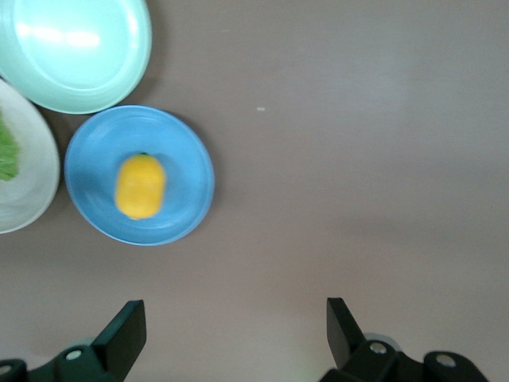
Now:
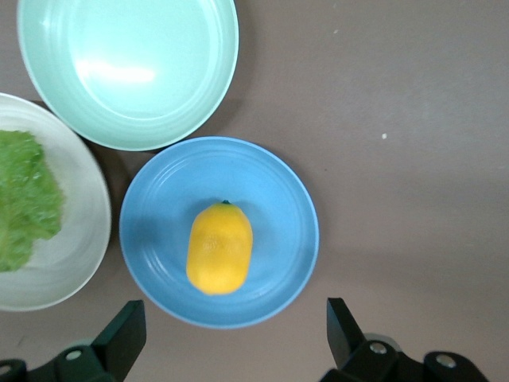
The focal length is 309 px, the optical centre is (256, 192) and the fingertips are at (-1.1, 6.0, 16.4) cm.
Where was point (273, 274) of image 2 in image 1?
[182, 207]
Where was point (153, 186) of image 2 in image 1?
[90, 141]
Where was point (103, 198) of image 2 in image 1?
[51, 150]
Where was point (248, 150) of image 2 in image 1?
[160, 116]
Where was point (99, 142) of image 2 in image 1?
[46, 106]
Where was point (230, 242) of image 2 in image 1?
[146, 180]
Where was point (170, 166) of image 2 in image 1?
[103, 126]
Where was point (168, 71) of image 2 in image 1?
[98, 52]
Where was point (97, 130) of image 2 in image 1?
[44, 97]
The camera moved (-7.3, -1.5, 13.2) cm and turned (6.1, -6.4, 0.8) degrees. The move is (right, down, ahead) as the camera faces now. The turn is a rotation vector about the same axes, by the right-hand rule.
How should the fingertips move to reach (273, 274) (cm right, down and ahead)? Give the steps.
Same point in image 1: (182, 207)
Lens distortion: small
Corrected for the turn = (182, 207) rotated by (-6.1, 6.4, -0.8) degrees = (218, 240)
Shift in x = 218 − 273 = -55 px
Pixels from centre = 218 − 256 = -38 px
Depth = (focal length × move right − pixels from centre × move ahead) / shift = (309 × (-7.3) − (-38) × 13.2) / (-55) = (-2255.7 − (-501.6)) / (-55) = -1754.1 / (-55) = 31.9 cm
Right of the camera = (x − centre x) × depth / focal length = (273 − 256) × 31.9 / 309 = 1.8 cm
Down from the camera = (y − centre y) × depth / focal length = (274 − 192) × 31.9 / 309 = 8.5 cm
Offset = (right, down, depth) − fingertips = (1.8, 8.5, 31.9) − (-1.1, 6.0, 16.4) = (2.9, 2.5, 15.5) cm
Between the fingers? no
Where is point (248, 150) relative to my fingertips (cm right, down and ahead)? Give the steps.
Same point in image 1: (160, 116)
Lens distortion: small
Corrected for the turn = (160, 116) rotated by (-6.1, 6.4, -0.8) degrees = (197, 153)
Shift in x = 197 − 248 = -51 px
Pixels from centre = 197 − 256 = -59 px
Depth = (focal length × move right − pixels from centre × move ahead) / shift = (309 × (-7.3) − (-59) × 13.2) / (-51) = (-2255.7 − (-778.8)) / (-51) = -1476.9 / (-51) = 29.0 cm
Right of the camera = (x − centre x) × depth / focal length = (248 − 256) × 29.0 / 309 = -0.8 cm
Down from the camera = (y − centre y) × depth / focal length = (150 − 192) × 29.0 / 309 = -3.9 cm
Offset = (right, down, depth) − fingertips = (-0.8, -3.9, 29.0) − (-1.1, 6.0, 16.4) = (0.3, -9.9, 12.6) cm
Between the fingers? no
